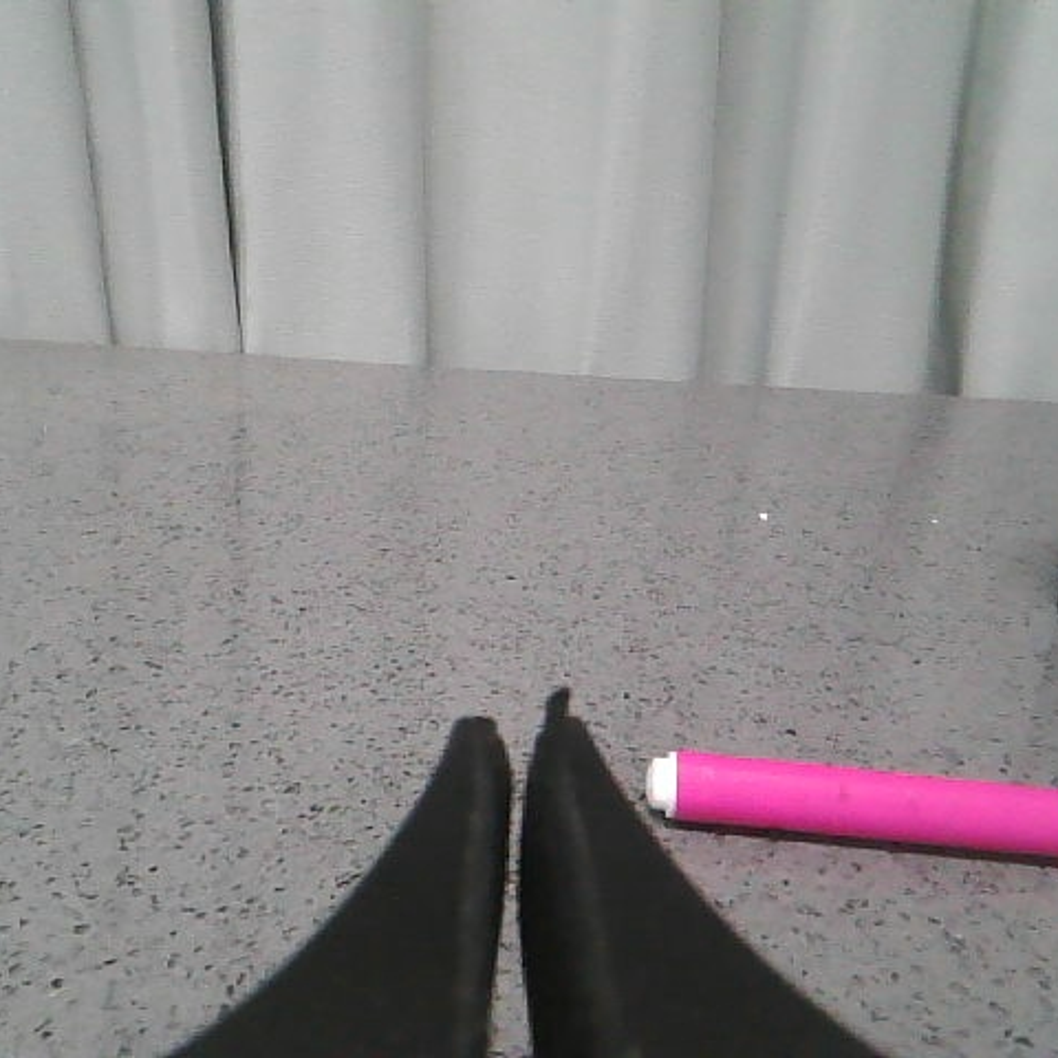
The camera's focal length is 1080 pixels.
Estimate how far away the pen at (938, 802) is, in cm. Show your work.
True size ≈ 1.6 cm
Opposite edges: (934, 846), (941, 776)
Size in pixels = √((941 − 934)² + (846 − 776)²) = 70 px
Distance = focal length × true size ÷ size in pixels = 1080 × 1.6 ÷ 70 = 24.7 cm
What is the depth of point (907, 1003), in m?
0.21
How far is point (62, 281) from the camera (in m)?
0.61
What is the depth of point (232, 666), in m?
0.31
